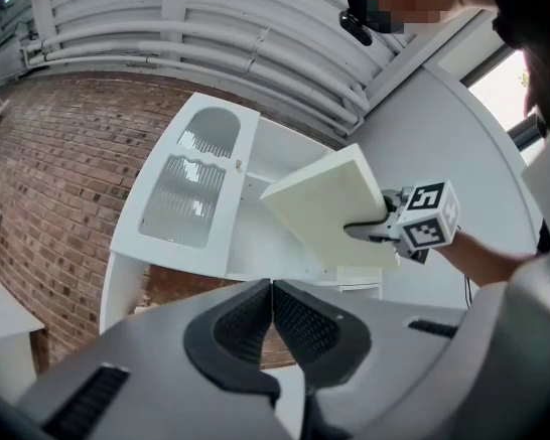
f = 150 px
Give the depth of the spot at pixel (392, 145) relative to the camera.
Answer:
99.2cm.
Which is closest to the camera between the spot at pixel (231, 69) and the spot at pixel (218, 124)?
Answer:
The spot at pixel (218, 124).
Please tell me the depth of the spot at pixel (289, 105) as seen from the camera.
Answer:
115.2cm.
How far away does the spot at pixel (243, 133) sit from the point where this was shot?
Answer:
49.3cm.
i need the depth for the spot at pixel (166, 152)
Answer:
36.6cm.
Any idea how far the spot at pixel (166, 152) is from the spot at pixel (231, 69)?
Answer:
102.7cm.
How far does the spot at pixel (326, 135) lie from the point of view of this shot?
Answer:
136.2cm.
